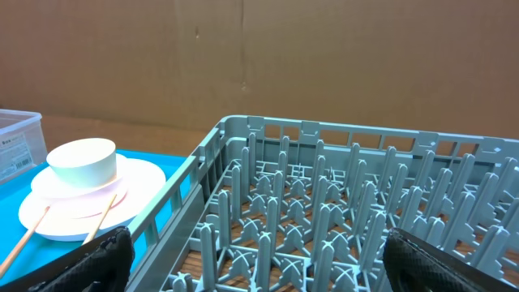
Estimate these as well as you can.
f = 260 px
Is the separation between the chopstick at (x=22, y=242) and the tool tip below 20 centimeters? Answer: Nope.
